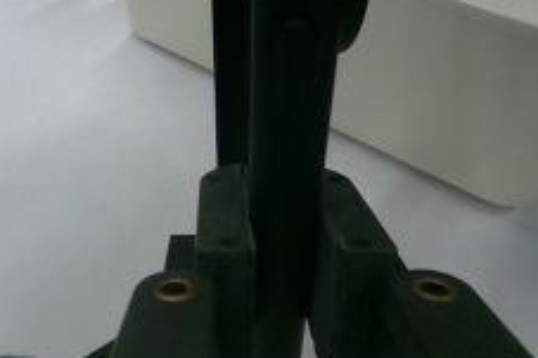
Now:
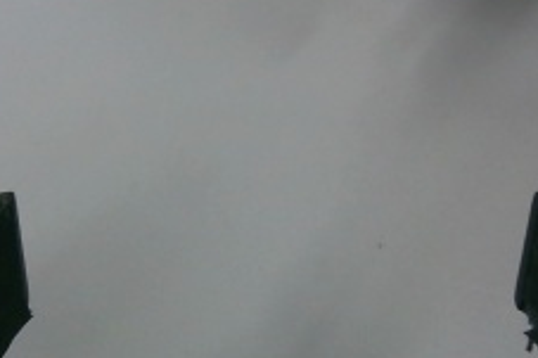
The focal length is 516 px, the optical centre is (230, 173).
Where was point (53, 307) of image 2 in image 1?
out of view
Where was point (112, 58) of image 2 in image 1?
out of view
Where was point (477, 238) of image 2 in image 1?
out of view
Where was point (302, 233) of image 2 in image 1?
out of view
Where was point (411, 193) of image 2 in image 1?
out of view
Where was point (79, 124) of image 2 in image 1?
out of view
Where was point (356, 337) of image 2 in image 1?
out of view
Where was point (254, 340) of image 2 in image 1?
out of view
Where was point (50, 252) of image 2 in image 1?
out of view
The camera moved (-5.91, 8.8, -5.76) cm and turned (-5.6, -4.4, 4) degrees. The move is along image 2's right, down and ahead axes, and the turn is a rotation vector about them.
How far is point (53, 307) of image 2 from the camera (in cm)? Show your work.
In image 1: out of view, so can't triangulate
Depth ~ 19.4 cm
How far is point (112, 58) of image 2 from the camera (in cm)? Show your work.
In image 1: out of view, so can't triangulate
Depth ~ 29.1 cm
